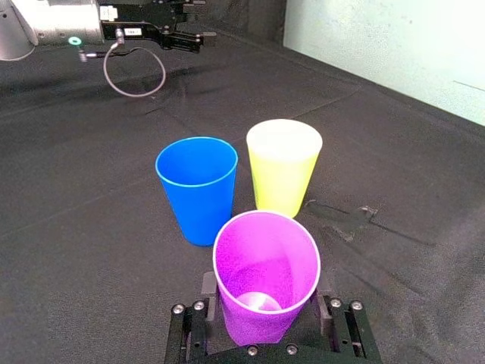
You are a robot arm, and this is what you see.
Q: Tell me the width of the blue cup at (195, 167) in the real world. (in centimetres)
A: 5.4
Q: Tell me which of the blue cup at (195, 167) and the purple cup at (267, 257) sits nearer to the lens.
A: purple cup
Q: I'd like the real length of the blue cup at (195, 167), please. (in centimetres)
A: 9.1
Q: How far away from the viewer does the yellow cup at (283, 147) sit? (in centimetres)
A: 25.1
